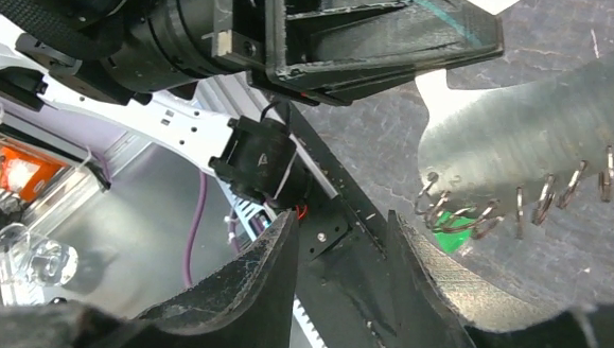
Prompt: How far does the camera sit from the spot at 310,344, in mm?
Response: 524 mm

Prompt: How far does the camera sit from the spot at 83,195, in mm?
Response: 801 mm

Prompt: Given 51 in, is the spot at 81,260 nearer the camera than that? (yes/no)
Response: Yes

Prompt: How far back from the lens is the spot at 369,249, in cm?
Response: 53.2 cm

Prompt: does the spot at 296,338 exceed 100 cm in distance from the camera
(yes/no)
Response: No

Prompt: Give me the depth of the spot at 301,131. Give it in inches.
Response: 25.4 in

